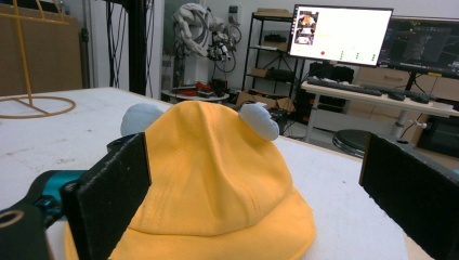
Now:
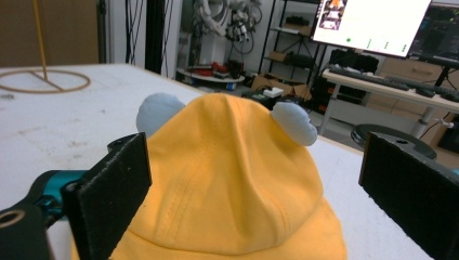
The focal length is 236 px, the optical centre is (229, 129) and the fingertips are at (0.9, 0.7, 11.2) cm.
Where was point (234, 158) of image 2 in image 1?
[208, 155]
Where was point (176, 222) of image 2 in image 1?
[159, 211]
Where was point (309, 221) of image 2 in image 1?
[279, 206]
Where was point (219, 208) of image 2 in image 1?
[196, 197]
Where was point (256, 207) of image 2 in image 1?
[228, 192]
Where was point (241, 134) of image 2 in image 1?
[213, 133]
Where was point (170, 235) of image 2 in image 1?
[154, 222]
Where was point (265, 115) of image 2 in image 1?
[234, 116]
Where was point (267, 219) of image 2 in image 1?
[239, 202]
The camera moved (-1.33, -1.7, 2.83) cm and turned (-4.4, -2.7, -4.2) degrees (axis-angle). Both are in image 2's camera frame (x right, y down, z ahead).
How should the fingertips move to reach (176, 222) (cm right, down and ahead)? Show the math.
Match in image 1: (159, 211)
Lens distortion: small
Corrected for the turn = (159, 211) rotated by (4.4, 2.7, 4.2) degrees = (167, 186)
Shift in y = 186 - 222 = -36 px
Pixels from centre = 186 - 129 = 57 px
Depth = (focal length * move down - pixels from centre * move ahead) / shift = (236 * (-1.7) - 57 * 2.83) / (-36) = (-401.2 - 161.31) / (-36) = -562.51 / (-36) = 15.6 cm
Right of the camera = (x - centre x) * depth / focal length = (176 - 229) * 15.6 / 236 = -3.5 cm
Down from the camera = (y - centre y) * depth / focal length = (222 - 129) * 15.6 / 236 = 6.1 cm
Offset = (right, down, depth) - fingertips = (-3.5, 6.1, 15.6) - (0.9, 0.7, 11.2) = (-4.4, 5.4, 4.4) cm
Between the fingers? no
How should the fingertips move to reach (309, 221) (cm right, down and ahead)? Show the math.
Match in image 1: (279, 206)
Lens distortion: small
Corrected for the turn = (279, 206) rotated by (4.4, 2.7, 4.2) degrees = (284, 191)
Shift in y = 191 - 221 = -30 px
Pixels from centre = 191 - 129 = 62 px
Depth = (focal length * move down - pixels from centre * move ahead) / shift = (236 * (-1.7) - 62 * 2.83) / (-30) = (-401.2 - 175.46) / (-30) = -576.66 / (-30) = 19.2 cm
Right of the camera = (x - centre x) * depth / focal length = (309 - 229) * 19.2 / 236 = 6.5 cm
Down from the camera = (y - centre y) * depth / focal length = (221 - 129) * 19.2 / 236 = 7.5 cm
Offset = (right, down, depth) - fingertips = (6.5, 7.5, 19.2) - (0.9, 0.7, 11.2) = (5.6, 6.8, 8.0) cm
Between the fingers? no
